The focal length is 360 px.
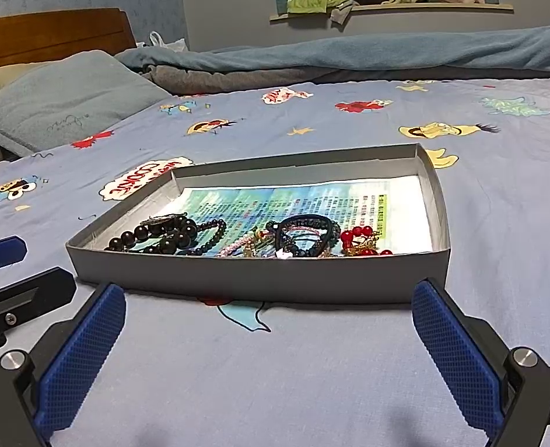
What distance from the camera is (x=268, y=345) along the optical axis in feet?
0.613

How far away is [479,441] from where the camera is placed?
10.7 centimetres

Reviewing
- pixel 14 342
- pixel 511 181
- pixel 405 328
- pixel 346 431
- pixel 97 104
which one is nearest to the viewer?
pixel 346 431

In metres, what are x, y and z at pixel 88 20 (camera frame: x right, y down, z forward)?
(-0.924, -0.980, 1.391)

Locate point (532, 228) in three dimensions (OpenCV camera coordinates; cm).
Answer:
(19.6, 0.9, 22.2)

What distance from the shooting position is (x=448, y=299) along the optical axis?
96 millimetres

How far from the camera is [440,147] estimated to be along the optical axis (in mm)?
423

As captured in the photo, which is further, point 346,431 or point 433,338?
point 346,431

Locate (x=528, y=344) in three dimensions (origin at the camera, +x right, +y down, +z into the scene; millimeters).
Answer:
(126, 64, 140)

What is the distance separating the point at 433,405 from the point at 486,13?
7.769 feet

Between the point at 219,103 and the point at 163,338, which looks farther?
the point at 219,103

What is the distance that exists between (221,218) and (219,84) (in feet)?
3.262

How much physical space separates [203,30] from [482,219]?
254.2 cm

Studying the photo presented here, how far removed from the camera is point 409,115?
606mm

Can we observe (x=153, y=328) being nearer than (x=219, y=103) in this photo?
Yes

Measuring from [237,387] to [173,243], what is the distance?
0.510 feet

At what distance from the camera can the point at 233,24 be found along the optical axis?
2201mm

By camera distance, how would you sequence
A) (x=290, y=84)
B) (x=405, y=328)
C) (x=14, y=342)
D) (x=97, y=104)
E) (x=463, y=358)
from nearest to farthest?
(x=463, y=358)
(x=405, y=328)
(x=14, y=342)
(x=97, y=104)
(x=290, y=84)

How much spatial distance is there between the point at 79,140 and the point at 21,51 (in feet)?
2.629

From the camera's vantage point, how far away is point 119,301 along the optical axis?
10.8 cm

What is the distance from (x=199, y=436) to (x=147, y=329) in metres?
0.092

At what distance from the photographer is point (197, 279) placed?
229 mm

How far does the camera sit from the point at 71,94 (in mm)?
936
